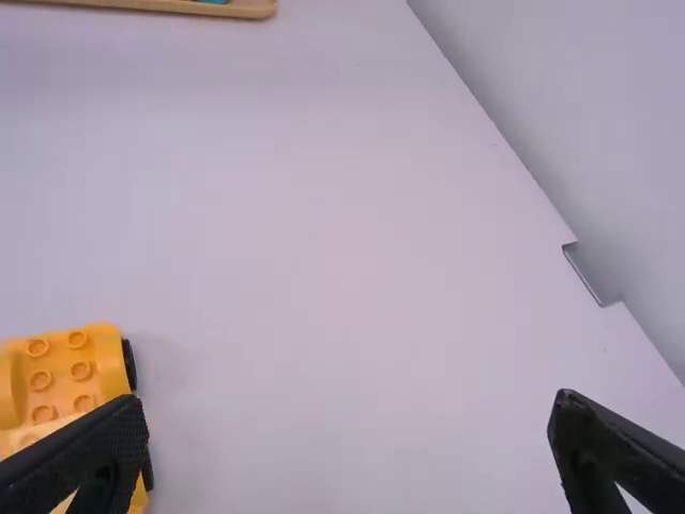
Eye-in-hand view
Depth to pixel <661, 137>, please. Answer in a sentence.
Its depth is about 34.4 cm.
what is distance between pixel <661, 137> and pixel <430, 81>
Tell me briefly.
Best guess: 22.7 cm.
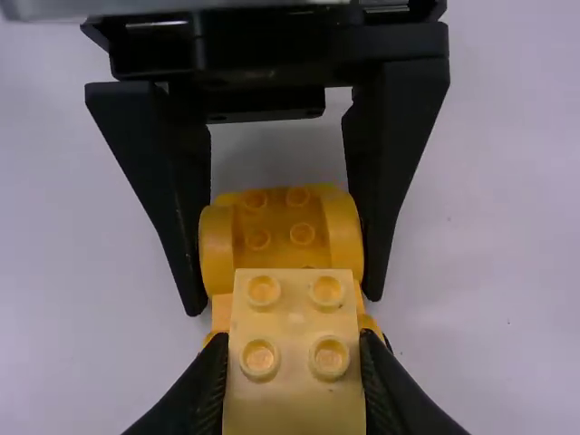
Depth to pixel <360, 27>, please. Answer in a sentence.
Its depth is about 9.0 cm.
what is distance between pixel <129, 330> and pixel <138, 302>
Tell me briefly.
Best guess: 1.1 cm.
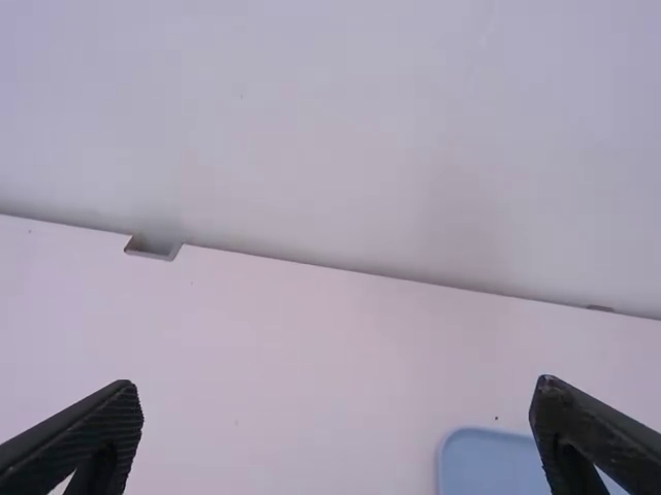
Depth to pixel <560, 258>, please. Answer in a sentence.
Its depth is about 48.0 cm.
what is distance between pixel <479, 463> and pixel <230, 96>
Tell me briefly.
Best guess: 41.2 cm.
